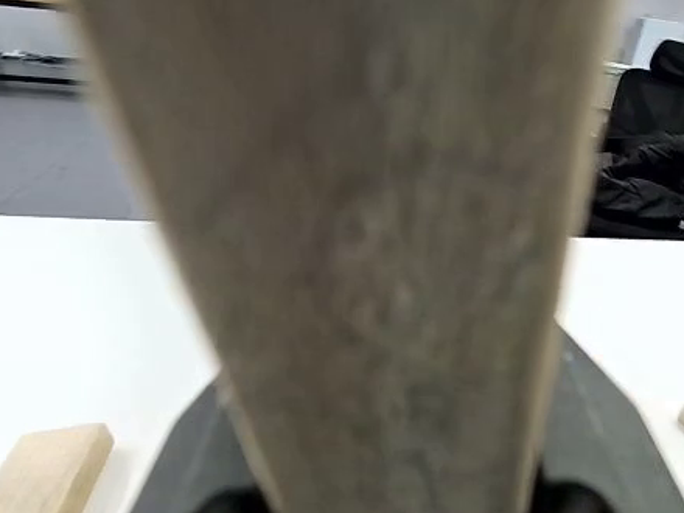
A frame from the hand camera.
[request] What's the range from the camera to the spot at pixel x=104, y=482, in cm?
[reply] about 23.7 cm
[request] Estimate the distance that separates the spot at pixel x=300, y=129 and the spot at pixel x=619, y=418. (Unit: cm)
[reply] about 5.3 cm
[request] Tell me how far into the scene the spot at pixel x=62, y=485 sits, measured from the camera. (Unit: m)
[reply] about 0.224 m
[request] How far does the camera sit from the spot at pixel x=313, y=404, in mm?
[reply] about 52 mm
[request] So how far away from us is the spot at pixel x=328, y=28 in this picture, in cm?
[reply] about 3.8 cm
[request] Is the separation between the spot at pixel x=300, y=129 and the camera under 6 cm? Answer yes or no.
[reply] yes
